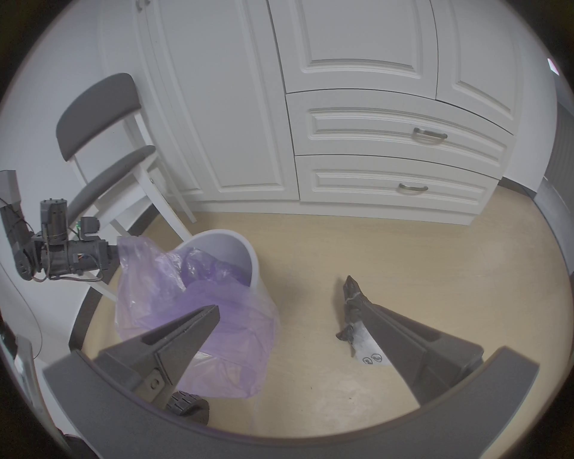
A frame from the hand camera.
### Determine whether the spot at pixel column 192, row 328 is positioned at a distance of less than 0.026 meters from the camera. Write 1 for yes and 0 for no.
0

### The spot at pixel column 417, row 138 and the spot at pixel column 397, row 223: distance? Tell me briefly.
Around 0.333 meters, point to point.

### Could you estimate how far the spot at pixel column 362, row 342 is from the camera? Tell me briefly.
0.269 meters.

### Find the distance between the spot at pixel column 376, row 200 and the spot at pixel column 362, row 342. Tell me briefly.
It comes to 0.446 meters.

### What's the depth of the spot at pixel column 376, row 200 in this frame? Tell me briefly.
0.504 meters.

